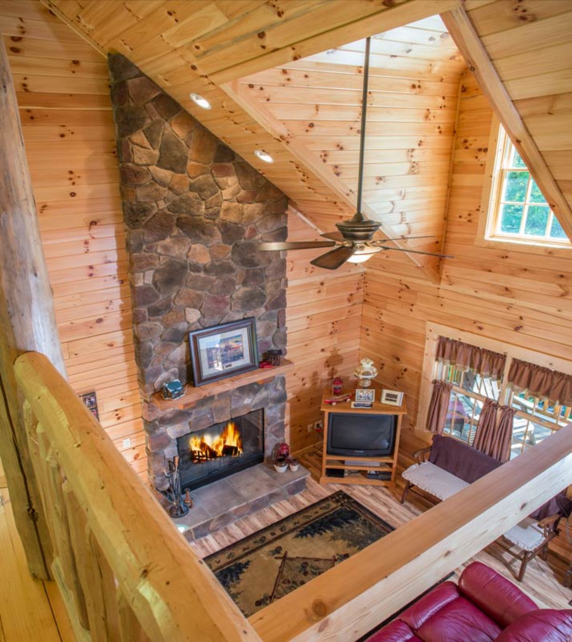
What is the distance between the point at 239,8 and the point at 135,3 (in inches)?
29.8

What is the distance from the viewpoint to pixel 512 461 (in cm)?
123

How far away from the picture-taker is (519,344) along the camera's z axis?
4734mm

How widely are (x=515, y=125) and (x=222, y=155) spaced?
104 inches

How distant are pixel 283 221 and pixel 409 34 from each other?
220 centimetres

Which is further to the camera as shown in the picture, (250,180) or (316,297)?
(316,297)

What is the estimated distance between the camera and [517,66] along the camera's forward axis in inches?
83.2

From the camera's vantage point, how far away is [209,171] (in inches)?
171

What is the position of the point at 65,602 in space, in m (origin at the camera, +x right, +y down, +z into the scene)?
(-0.71, 0.90, 1.54)

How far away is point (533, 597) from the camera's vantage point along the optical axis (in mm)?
4289

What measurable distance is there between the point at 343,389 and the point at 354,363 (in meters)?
0.39

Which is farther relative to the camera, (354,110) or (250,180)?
(250,180)

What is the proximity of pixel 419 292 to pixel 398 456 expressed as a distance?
216cm

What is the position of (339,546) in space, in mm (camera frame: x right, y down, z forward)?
(557, 2335, 4957)

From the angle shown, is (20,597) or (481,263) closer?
(20,597)

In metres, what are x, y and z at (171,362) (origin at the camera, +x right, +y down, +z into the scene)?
(-1.12, 0.40, 4.65)

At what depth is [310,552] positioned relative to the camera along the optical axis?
16.0 feet

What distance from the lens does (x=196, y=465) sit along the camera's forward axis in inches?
208

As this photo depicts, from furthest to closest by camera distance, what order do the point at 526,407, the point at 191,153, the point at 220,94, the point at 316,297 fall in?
the point at 316,297 > the point at 526,407 > the point at 191,153 > the point at 220,94

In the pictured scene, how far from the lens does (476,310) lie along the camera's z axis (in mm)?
5051

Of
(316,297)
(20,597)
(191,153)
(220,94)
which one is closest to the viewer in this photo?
(20,597)

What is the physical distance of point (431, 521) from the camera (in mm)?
998

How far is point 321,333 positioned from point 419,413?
155 cm
